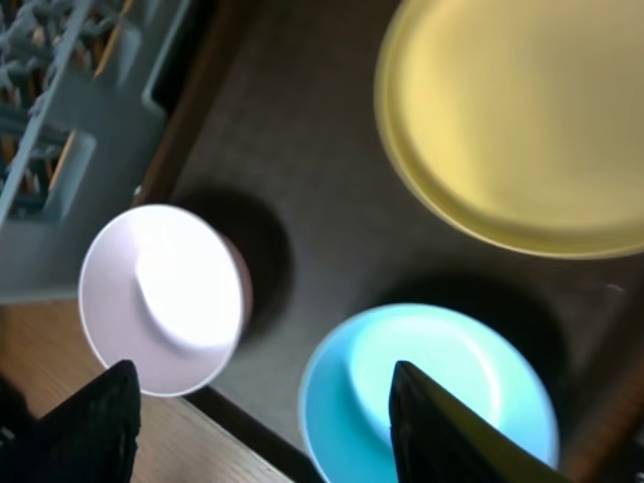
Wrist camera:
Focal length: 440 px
### How big is the gap between the gripper tips and the yellow plate at x=535, y=87?
24.1cm

